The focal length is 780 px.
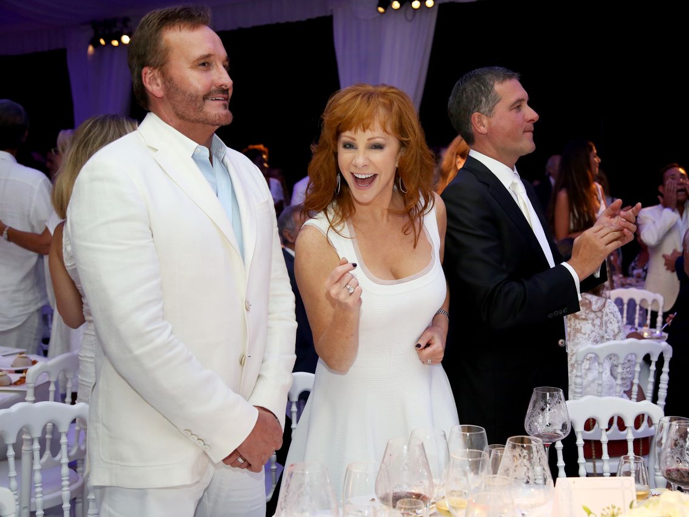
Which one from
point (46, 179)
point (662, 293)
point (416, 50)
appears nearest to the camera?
point (46, 179)

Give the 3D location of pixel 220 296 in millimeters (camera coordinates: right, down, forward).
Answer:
(-306, 95, 1925)

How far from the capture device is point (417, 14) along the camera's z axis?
8.03 meters

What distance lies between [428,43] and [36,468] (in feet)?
21.7

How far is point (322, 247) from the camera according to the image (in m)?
2.41

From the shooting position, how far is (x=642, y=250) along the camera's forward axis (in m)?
7.00

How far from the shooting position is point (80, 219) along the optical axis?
5.90ft

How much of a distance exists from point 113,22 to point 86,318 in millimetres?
7715

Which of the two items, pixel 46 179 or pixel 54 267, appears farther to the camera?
pixel 46 179

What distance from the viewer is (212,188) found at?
78.4 inches

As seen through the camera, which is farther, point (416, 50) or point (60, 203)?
point (416, 50)

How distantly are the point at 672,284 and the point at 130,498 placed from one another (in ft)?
16.3

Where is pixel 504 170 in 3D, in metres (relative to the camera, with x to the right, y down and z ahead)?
(0.56, -0.31, 2.74)

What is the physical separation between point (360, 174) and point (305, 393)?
193 cm

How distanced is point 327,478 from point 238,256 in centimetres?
70

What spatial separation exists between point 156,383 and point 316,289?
2.28 feet

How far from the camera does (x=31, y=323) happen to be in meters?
4.93

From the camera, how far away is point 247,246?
80.0 inches

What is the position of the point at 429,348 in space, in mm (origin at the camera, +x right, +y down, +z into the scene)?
(262, 276, 2391)

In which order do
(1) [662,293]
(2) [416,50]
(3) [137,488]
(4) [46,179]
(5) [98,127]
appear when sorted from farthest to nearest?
(2) [416,50], (1) [662,293], (4) [46,179], (5) [98,127], (3) [137,488]

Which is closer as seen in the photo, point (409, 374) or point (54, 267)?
point (409, 374)

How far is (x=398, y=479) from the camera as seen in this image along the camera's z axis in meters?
1.51

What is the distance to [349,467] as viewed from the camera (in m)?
1.53
